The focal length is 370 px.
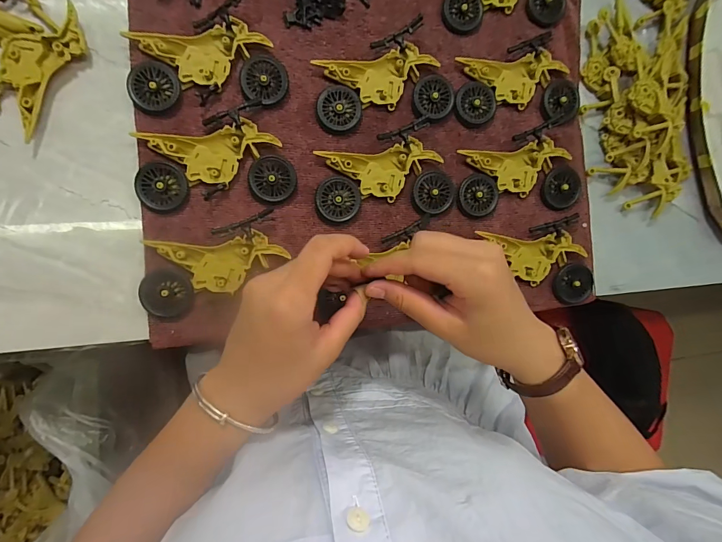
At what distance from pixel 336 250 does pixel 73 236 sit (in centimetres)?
22.1

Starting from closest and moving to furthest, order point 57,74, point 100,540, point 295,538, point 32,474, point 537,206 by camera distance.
1. point 295,538
2. point 100,540
3. point 57,74
4. point 537,206
5. point 32,474

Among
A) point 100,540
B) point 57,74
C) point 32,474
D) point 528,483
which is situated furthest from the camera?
point 32,474

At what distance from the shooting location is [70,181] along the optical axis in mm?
282

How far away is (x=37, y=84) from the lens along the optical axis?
0.882 feet

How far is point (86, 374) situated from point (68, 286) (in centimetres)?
13.7

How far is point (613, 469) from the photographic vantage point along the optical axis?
26.8cm

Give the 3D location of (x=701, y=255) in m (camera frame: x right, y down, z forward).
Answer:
(0.353, -0.016, 0.382)

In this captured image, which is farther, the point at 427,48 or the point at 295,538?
the point at 427,48

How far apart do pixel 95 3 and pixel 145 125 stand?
4.04 inches

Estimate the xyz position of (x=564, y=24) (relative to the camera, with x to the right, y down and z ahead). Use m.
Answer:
(0.193, -0.234, 0.350)

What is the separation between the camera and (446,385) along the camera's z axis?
37.7 cm

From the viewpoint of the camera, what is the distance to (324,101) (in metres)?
0.304

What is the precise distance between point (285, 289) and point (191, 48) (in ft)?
0.727

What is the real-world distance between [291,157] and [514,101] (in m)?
0.209

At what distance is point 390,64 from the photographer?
316mm

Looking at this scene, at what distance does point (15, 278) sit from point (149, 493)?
0.190 m

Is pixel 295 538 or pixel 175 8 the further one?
pixel 175 8

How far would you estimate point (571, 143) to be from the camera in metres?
0.348

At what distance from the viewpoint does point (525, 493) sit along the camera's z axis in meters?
0.186

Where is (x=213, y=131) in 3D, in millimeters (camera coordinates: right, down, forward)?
(-115, -108, 286)

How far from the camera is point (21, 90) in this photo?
0.266m

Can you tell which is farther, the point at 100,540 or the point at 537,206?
the point at 537,206
